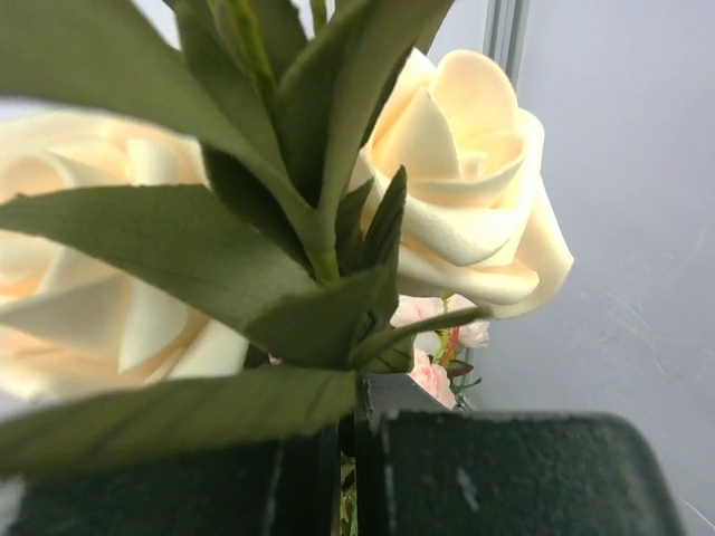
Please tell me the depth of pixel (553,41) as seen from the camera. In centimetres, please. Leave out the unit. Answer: 41.9
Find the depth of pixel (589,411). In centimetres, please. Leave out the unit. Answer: 50.8
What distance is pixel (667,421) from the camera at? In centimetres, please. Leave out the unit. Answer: 42.0
